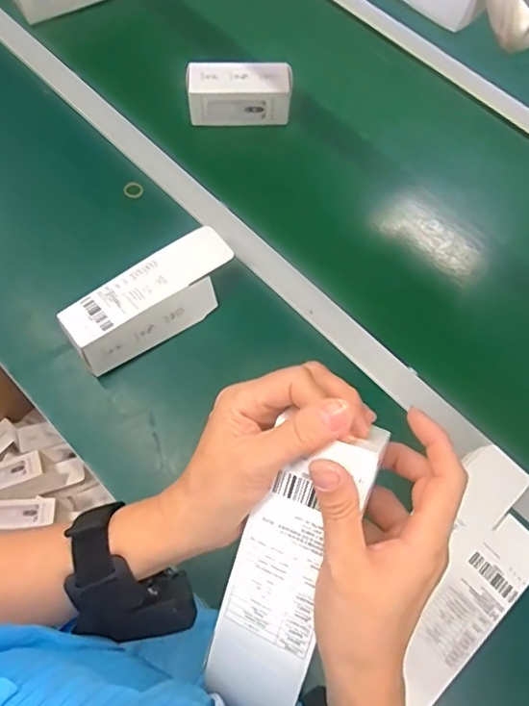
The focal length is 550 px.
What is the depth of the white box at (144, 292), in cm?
62.4
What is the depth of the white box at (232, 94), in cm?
77.0
